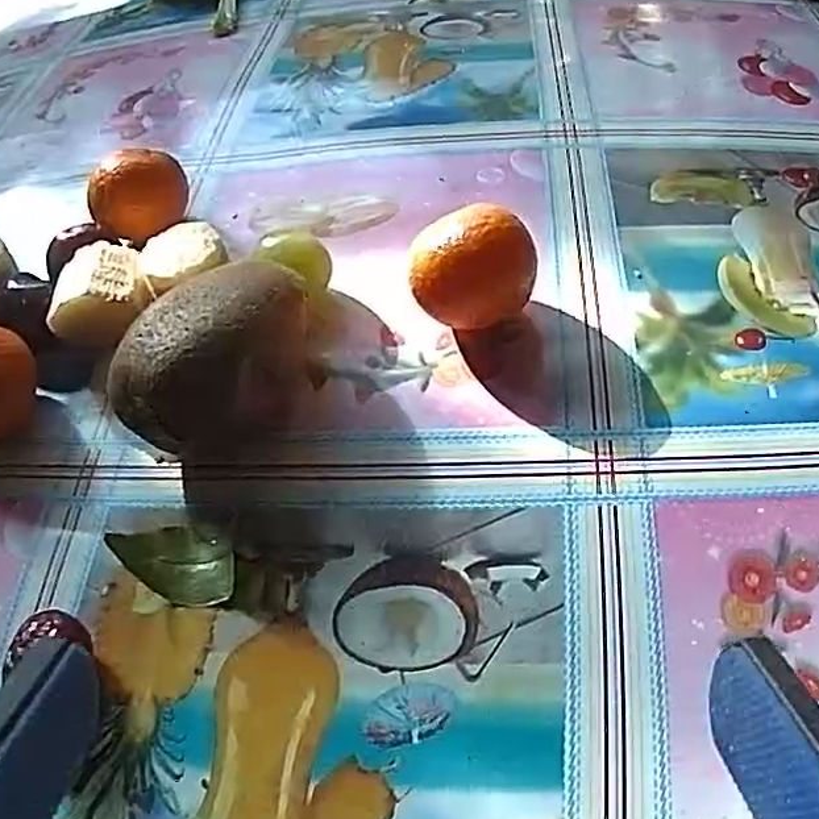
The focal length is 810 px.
Would the kiwi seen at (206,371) be too wide to fit between fingers spread 6.4 cm apart? Nope.
Centring the kiwi horizontally in the frame: does it need to travel right or left? Right.
